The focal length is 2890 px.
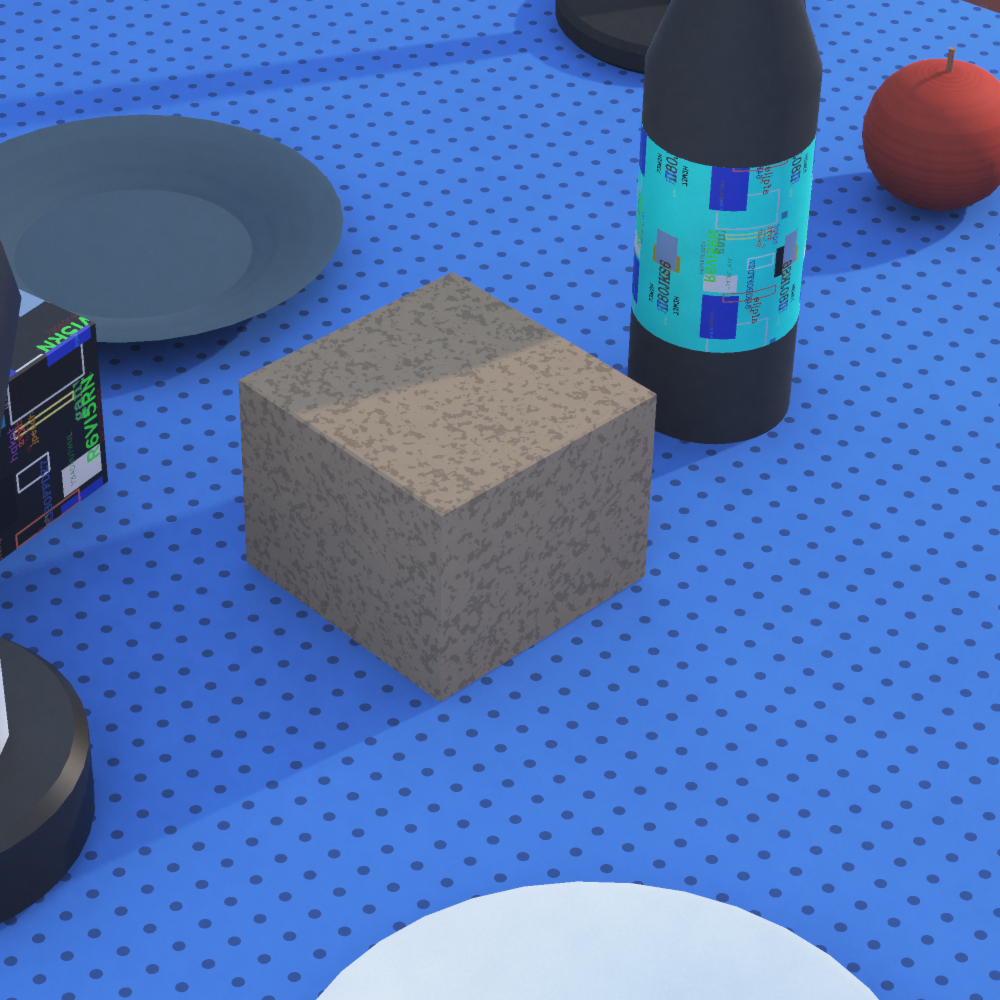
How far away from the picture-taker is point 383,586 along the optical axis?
917 millimetres

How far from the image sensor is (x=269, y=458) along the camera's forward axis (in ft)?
3.070

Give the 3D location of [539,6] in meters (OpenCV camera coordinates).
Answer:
(0.018, -0.221, 1.292)

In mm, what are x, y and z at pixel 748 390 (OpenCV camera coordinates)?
(88, -39, 1023)

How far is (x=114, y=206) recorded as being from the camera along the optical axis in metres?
1.145

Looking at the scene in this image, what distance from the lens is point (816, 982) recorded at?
0.807 meters

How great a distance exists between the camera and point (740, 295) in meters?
0.996

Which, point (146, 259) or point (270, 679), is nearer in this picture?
point (270, 679)

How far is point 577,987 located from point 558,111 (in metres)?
0.503

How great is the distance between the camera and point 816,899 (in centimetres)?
85.7

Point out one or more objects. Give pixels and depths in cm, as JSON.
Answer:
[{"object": "plate", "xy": [162, 222], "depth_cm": 113.7}]

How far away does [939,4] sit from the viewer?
1.301 m

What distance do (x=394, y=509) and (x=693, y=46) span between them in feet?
0.618

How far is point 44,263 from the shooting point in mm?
1112

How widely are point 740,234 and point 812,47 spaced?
0.221 feet

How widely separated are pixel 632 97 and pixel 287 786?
0.444 meters

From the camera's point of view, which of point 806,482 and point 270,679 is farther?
point 806,482

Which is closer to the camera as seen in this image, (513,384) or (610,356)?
(513,384)
